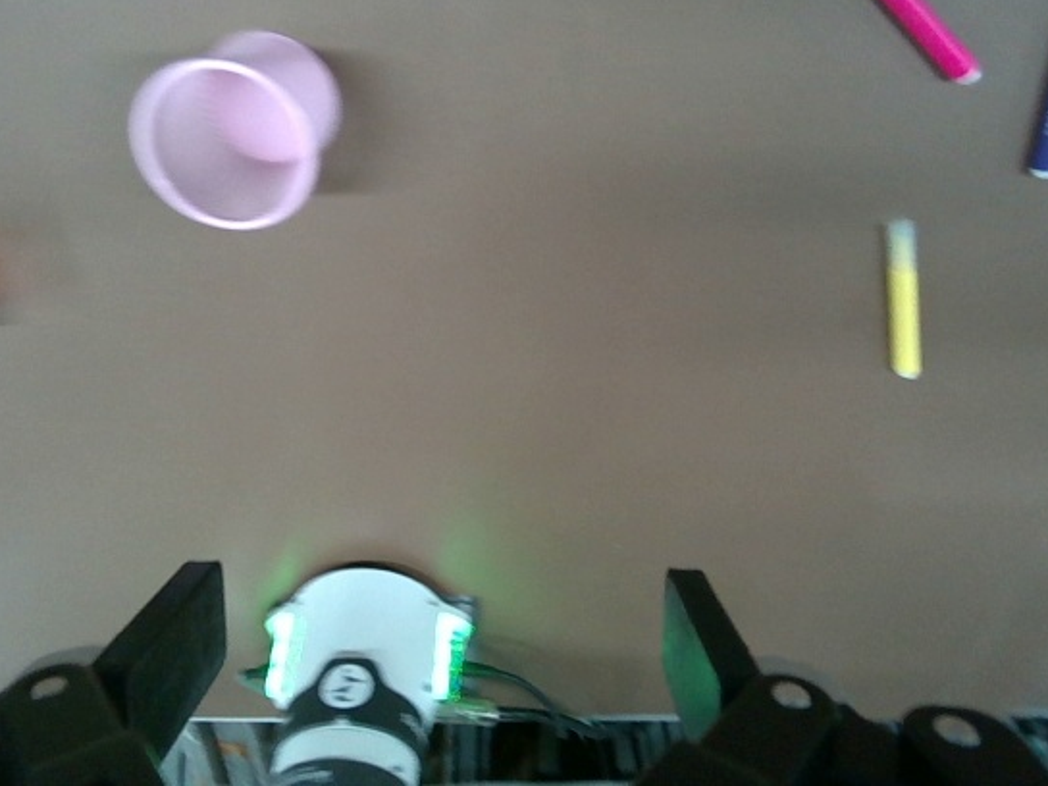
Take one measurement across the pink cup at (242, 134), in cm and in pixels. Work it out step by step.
Physical size ≈ 12.3 cm
Edge pixels: (147, 181), (336, 89)
Apparent size = √((336 - 147)² + (181 - 89)²) = 210 px
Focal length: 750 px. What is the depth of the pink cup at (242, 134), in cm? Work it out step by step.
Distance = focal length · physical size / apparent size = 750 · 12.3 / 210 = 43.9 cm
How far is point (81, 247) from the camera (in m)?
0.517
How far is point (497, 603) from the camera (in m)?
0.710
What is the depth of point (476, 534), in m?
0.663
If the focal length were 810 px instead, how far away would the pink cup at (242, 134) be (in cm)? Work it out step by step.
Distance = focal length · physical size / apparent size = 810 · 12.3 / 210 = 47.4 cm
